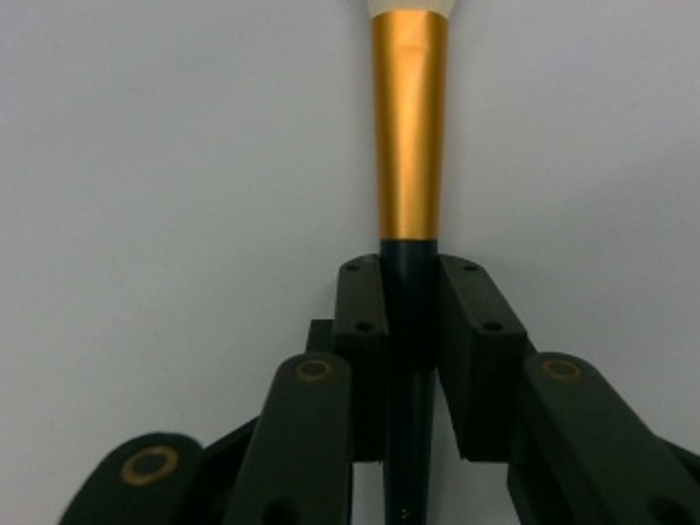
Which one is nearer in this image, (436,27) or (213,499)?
(213,499)

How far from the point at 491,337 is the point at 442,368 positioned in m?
0.022

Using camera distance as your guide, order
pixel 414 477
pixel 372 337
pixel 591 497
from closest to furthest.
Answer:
pixel 591 497 → pixel 372 337 → pixel 414 477

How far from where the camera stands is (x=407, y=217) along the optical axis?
8.7cm

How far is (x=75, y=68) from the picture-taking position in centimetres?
11.4

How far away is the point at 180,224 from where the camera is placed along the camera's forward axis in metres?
0.116

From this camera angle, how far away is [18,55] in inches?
4.50

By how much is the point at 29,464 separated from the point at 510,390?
0.122m

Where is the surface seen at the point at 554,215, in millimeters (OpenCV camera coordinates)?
(49, -11, 111)

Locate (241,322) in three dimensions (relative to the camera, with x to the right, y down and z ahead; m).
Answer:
(-0.026, 0.015, 0.118)

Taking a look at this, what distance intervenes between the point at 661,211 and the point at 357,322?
84mm

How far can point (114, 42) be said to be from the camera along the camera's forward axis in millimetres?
113

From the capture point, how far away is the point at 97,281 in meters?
0.119

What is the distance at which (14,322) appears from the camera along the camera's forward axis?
0.395ft

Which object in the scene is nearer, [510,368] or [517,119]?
[510,368]

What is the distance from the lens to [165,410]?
12.1 cm

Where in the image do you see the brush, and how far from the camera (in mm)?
(410, 141), 85 mm

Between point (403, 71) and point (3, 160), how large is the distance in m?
0.099
